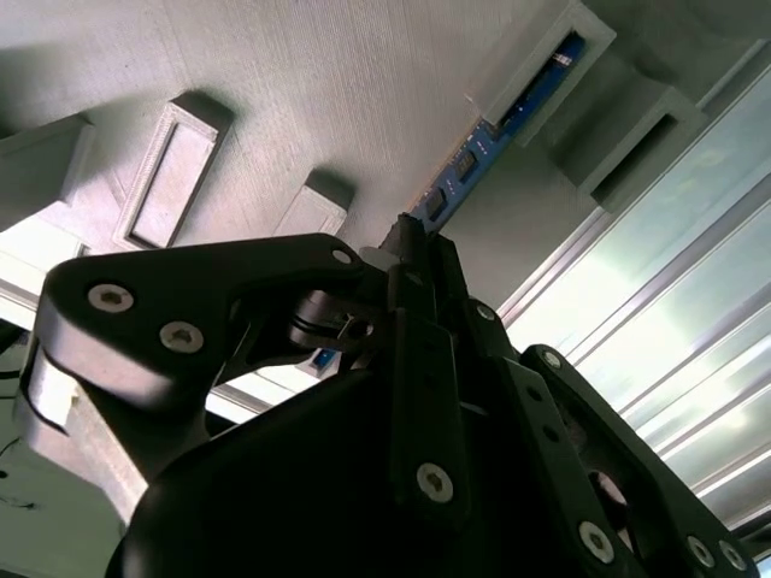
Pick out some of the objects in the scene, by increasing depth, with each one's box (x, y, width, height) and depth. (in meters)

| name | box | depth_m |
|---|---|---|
| gray plastic block | [466, 0, 150, 146] | 0.127 |
| gray plastic block | [559, 75, 147, 129] | 0.129 |
| gray plastic block | [0, 116, 93, 115] | 0.146 |
| gray plastic block | [113, 93, 120, 156] | 0.147 |
| gray plastic block | [273, 171, 80, 65] | 0.158 |

